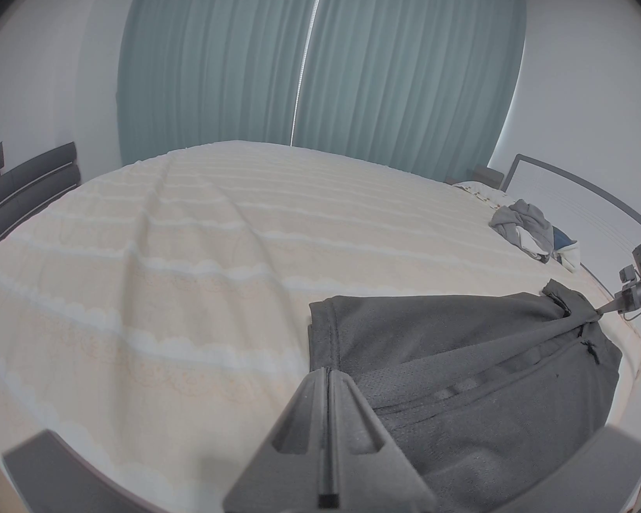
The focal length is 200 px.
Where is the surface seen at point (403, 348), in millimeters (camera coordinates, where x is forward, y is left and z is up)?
(121, -56, -61)

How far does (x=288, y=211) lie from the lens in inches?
11.36

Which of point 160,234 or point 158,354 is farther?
point 160,234

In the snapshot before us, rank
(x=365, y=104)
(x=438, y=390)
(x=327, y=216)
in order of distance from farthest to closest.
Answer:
(x=365, y=104) > (x=327, y=216) > (x=438, y=390)

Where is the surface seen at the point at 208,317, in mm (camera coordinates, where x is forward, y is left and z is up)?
(125, 78, -41)

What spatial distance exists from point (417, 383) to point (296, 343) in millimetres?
82

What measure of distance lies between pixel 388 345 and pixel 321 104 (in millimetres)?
1638

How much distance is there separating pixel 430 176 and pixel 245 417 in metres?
1.935

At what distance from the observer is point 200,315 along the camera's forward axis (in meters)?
0.125

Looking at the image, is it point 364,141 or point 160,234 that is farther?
point 364,141

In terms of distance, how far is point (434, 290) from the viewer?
19.9 cm

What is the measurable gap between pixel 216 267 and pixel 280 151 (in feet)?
2.540

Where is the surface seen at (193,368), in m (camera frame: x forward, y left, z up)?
(0.095, 0.074, -0.063)

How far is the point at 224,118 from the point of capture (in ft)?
4.313

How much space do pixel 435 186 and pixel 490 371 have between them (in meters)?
1.010

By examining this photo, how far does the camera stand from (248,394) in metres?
0.091

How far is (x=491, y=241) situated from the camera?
0.403 meters

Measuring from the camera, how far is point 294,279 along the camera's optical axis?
0.174 meters

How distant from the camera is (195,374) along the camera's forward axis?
93 millimetres

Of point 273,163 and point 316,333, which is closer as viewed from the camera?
point 316,333

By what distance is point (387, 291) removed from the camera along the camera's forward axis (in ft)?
0.600

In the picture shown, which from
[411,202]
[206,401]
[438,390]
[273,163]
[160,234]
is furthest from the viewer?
[273,163]

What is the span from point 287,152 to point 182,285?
2.607ft
